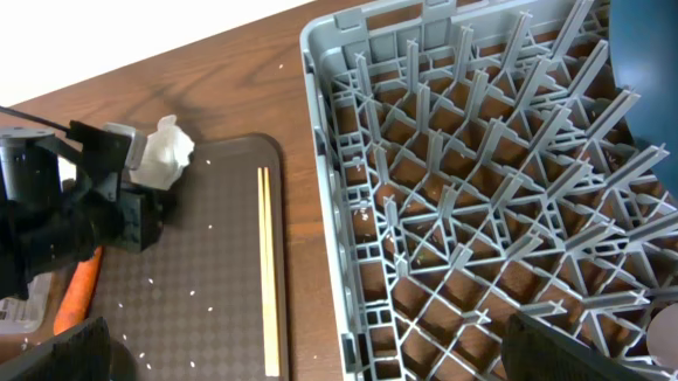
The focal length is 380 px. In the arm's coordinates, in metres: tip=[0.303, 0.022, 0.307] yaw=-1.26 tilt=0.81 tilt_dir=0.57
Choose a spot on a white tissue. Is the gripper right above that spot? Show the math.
White tissue: pixel (168, 147)
Spot straight below the gripper: (389, 346)
Error right in the picture ~ -0.263 m
Error up in the picture ~ 0.240 m
Picture right, in the arm's axes = (cos(yaw), sin(yaw)) = (cos(-1.26), sin(-1.26)) = (0.306, -0.952)
Picture up, in the arm's axes = (-sin(yaw), cos(yaw)) = (0.952, 0.306)
Move = error right * picture right + error up * picture up = -0.263 * (0.306, -0.952) + 0.240 * (0.952, 0.306) = (0.148, 0.324) m
Target = tip + move = (0.303, 0.022) + (0.148, 0.324) = (0.451, 0.346) m
Length of the move = sqrt(0.148**2 + 0.324**2) = 0.356 m
Lined up (within 0.02 m)? 0.356 >= 0.02, so no
